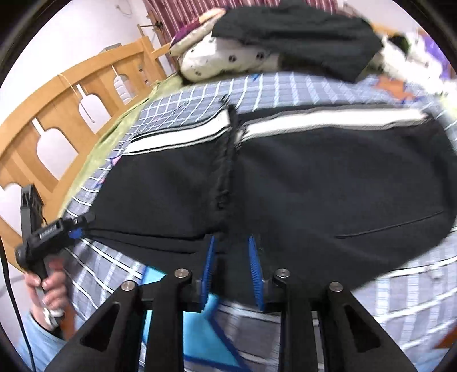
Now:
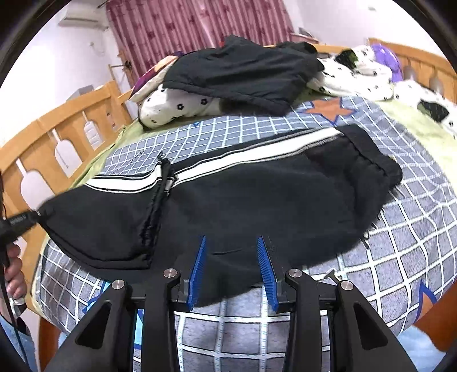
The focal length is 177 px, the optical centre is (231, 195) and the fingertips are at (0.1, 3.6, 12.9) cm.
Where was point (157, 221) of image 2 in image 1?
[231, 184]
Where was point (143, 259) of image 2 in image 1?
[217, 240]
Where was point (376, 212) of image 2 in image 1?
out of view
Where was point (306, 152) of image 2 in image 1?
[397, 129]
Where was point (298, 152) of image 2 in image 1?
[387, 127]
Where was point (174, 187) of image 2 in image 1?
[244, 142]
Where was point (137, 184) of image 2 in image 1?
[188, 135]
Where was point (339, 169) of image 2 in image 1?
[430, 156]
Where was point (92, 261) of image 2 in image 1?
[132, 238]
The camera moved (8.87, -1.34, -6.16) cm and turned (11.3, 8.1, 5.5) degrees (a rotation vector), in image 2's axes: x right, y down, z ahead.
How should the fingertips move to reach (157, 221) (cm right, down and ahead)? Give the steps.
Match in image 1: (231, 184)
Lens distortion: too large to triangulate
Depth ≈ 24.6 cm
Right of the camera ≈ -11.2 cm
Down from the camera ≈ 3.9 cm
Offset = (right, down, depth) - fingertips = (-11.2, 3.9, 24.6) - (0.1, 3.6, 12.9) = (-11.3, 0.3, 11.7) cm
Is that point where the fingertips would close? no
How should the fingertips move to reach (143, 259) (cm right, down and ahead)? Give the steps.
Match in image 1: (217, 240)
Lens distortion: too large to triangulate
Depth ≈ 19.7 cm
Right of the camera ≈ -11.4 cm
Down from the camera ≈ 8.3 cm
Offset = (right, down, depth) - fingertips = (-11.4, 8.3, 19.7) - (0.1, 3.6, 12.9) = (-11.5, 4.7, 6.8) cm
Is that point where the fingertips would close? no
